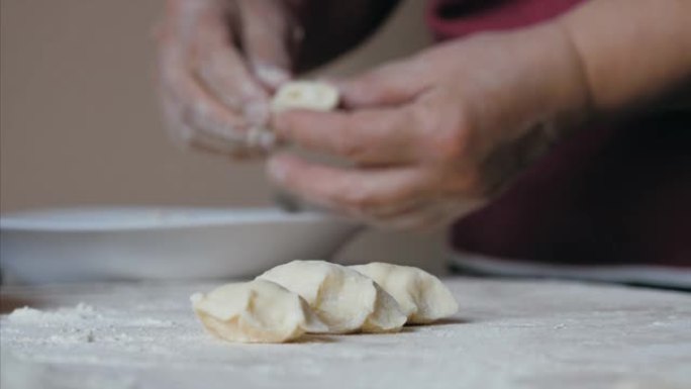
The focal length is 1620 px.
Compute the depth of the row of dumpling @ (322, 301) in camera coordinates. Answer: approximately 72.6 centimeters
